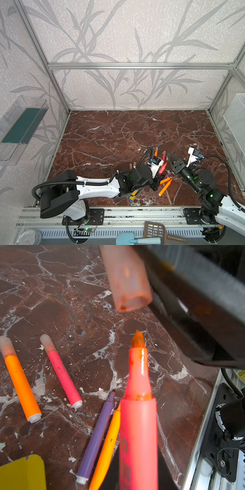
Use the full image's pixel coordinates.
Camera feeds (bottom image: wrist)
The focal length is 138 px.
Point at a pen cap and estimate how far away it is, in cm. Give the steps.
Location: (128, 281)
Edges: (108, 280), (145, 270)
Apparent size = sqrt((145 - 108)^2 + (280 - 270)^2) = 38 px
Real size: about 1.5 cm
Distance = focal length * real size / apparent size = 138 * 1.5 / 38 = 5.4 cm
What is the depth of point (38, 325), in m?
0.257
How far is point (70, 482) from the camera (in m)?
0.167
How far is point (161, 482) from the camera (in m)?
0.066
